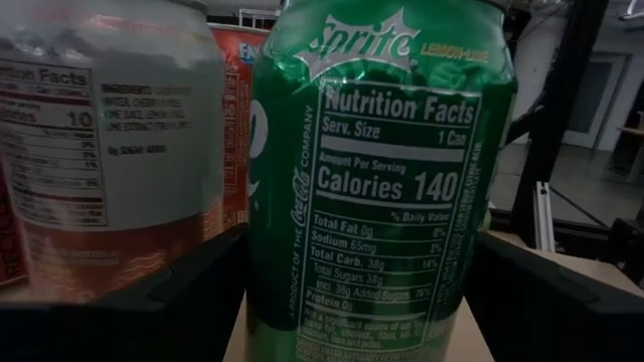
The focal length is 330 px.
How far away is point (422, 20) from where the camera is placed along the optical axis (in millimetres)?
64

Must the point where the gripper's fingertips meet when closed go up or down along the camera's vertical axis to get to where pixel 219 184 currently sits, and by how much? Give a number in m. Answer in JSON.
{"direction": "up", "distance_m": 0.019}

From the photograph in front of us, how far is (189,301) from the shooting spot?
0.214ft

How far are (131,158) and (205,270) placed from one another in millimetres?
41

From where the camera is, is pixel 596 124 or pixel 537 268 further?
pixel 596 124

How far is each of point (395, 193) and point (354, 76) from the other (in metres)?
0.025

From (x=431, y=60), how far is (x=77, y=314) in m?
0.069

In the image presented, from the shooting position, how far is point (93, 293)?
3.89 inches

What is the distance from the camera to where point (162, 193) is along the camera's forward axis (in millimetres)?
97

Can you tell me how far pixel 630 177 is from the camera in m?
3.863

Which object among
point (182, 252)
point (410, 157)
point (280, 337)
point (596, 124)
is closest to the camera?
point (410, 157)

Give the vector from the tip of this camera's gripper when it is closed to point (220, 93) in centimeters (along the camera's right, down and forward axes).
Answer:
(-4.6, -5.1, 0.3)

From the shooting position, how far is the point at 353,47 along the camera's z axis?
0.211 feet

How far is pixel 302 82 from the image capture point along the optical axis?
0.218 feet

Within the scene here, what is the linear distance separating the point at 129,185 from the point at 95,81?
0.092 ft

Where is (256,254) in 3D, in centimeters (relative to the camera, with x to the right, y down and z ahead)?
(-1.8, 1.9, 8.7)

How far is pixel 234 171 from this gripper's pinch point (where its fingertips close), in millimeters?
98

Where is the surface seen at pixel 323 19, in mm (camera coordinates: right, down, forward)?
(0, -34, 68)

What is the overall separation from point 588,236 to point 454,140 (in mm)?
711

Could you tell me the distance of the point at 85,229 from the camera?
0.092 meters

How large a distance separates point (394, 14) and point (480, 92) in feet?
0.075

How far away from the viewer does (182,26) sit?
0.311 feet

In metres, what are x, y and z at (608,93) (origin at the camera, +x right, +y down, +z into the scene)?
(3.642, -1.175, 4.133)

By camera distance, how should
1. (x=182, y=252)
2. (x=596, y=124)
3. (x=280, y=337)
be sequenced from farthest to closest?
1. (x=596, y=124)
2. (x=182, y=252)
3. (x=280, y=337)

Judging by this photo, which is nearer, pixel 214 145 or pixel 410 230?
pixel 410 230

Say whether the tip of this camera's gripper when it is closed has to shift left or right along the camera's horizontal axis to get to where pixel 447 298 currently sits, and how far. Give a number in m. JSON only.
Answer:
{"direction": "right", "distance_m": 0.021}
